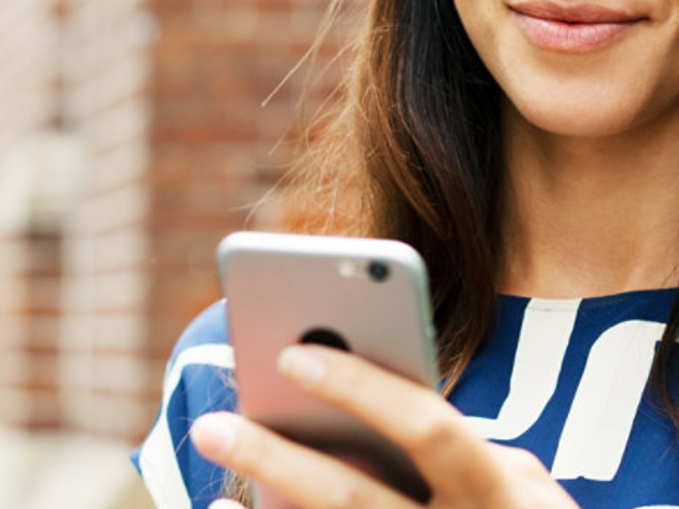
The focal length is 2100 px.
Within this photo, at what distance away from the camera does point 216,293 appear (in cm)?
418

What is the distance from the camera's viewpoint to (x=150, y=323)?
4.41 meters

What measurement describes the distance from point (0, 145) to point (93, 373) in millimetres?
1719

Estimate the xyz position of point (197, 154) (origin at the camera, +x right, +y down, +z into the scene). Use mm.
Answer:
(-301, -212, 4462)

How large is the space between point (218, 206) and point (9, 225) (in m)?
1.39

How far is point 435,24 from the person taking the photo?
173cm

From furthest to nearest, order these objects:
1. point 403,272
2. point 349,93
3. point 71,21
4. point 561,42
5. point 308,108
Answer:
point 71,21 → point 308,108 → point 349,93 → point 561,42 → point 403,272

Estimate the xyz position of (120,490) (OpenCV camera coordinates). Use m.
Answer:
(-0.49, 0.53, 4.72)

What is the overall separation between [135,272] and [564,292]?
292 centimetres

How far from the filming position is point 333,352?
1059 mm

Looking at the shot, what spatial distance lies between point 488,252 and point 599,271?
9cm

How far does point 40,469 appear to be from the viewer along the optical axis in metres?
5.69

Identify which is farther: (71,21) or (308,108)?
(71,21)

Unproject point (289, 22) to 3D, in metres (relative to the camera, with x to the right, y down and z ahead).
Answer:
(-0.11, -0.51, 4.58)

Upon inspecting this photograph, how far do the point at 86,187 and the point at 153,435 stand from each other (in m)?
3.40

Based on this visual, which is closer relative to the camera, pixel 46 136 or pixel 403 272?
pixel 403 272

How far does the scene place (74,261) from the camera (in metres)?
5.35

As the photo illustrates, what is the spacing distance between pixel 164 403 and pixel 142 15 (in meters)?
2.78

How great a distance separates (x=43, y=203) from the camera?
5.46 m

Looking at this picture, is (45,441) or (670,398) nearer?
(670,398)

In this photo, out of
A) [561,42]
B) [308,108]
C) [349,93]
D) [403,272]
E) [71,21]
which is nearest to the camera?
[403,272]

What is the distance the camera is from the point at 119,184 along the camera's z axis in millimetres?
4684

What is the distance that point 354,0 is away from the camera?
4416 mm
